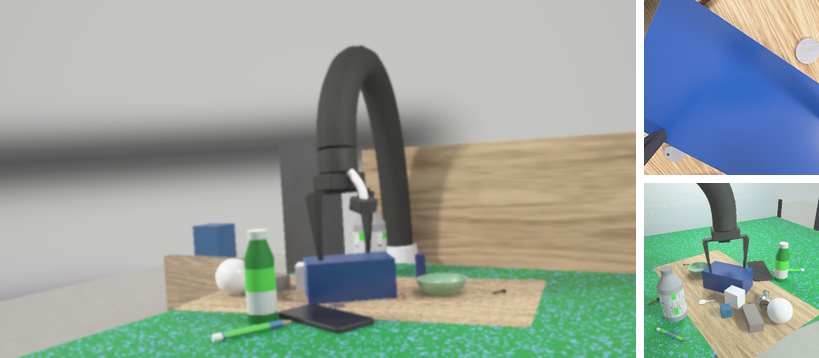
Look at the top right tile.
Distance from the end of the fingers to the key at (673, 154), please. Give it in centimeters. 13.2 cm
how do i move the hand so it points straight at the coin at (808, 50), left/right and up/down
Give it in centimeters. Right by 6.2 cm, up by 4.6 cm
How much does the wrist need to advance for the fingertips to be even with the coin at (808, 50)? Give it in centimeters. 7.1 cm
